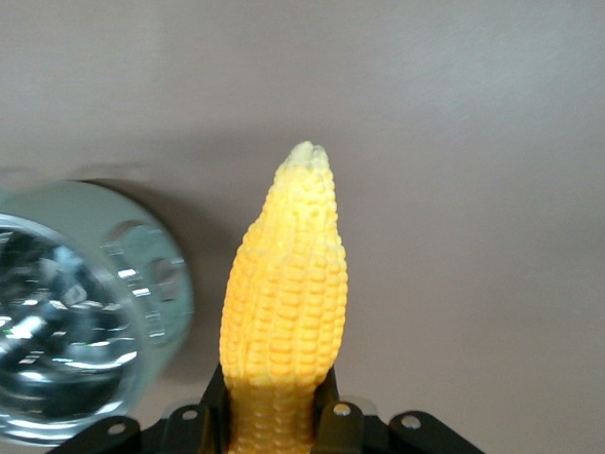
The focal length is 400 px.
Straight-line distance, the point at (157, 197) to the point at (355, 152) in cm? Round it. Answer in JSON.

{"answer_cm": 22}

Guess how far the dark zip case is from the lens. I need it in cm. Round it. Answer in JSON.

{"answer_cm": null}

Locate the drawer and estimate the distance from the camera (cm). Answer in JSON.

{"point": null, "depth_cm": null}

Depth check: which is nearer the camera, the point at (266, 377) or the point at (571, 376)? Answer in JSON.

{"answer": "point at (266, 377)"}

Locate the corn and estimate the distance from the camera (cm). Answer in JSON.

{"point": [285, 293], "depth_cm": 13}

